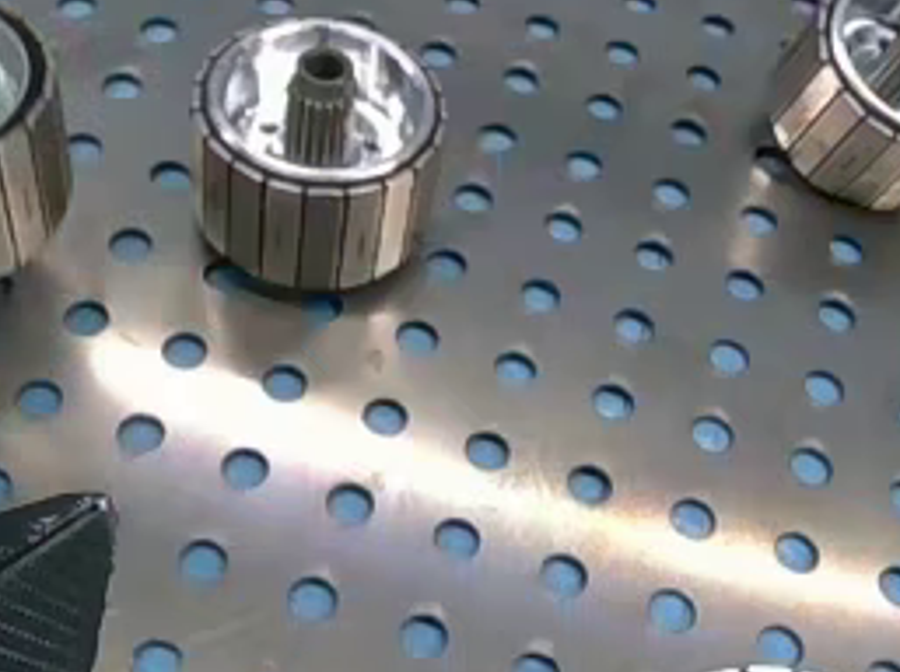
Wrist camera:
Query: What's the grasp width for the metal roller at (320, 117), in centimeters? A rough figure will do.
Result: Roughly 3 centimeters
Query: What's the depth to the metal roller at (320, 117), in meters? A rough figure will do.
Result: Roughly 0.20 meters
